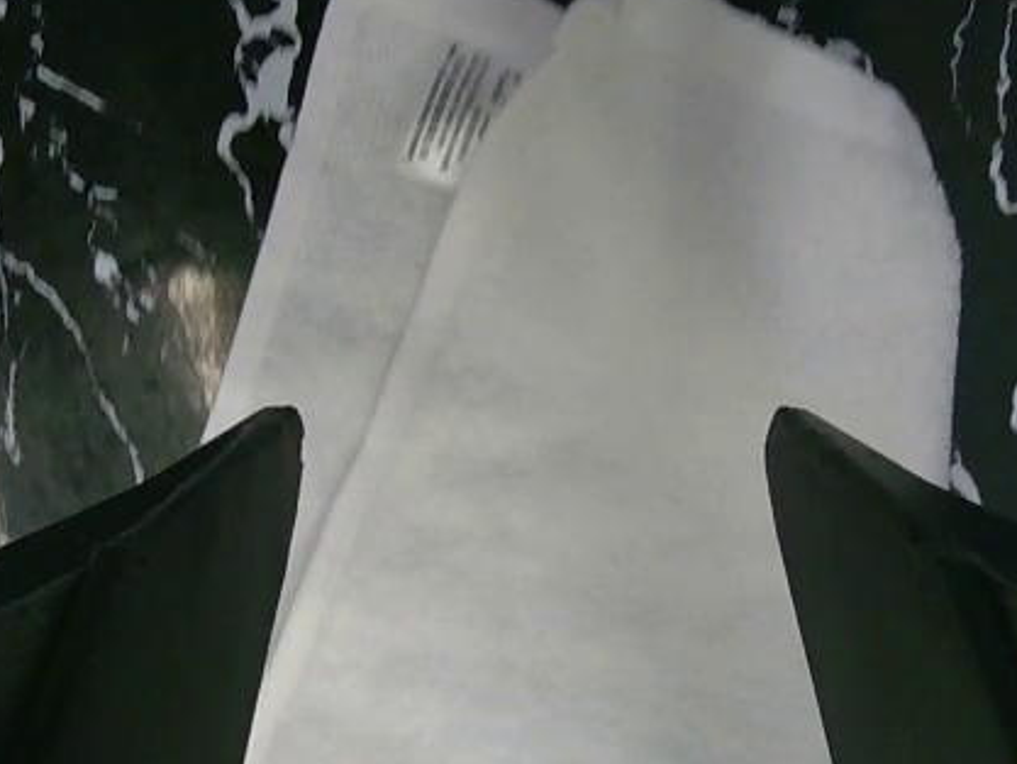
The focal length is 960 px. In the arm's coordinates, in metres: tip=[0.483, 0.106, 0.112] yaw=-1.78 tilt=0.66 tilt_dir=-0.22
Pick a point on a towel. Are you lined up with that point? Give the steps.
Towel: pixel (540, 677)
Going straight down, the gripper lands at: (532, 305)
Offset right in the picture ≈ 0.001 m
Offset up in the picture ≈ -0.109 m
Picture right, in the arm's axes = (cos(yaw), sin(yaw)) = (cos(-1.78), sin(-1.78)) = (-0.208, -0.978)
Picture up, in the arm's axes = (-sin(yaw), cos(yaw)) = (0.978, -0.208)
Move = offset right × picture right + offset up × picture up = 0.001 × (-0.208, -0.978) + (-0.109) × (0.978, -0.208) = (-0.107, 0.022) m
Target = tip + move = (0.483, 0.106) + (-0.107, 0.022) = (0.376, 0.128) m
Length of the move = √((-0.107)² + 0.022²) = 0.109 m
Lined up (within 0.02 m)? 0.109 ≥ 0.02, so no
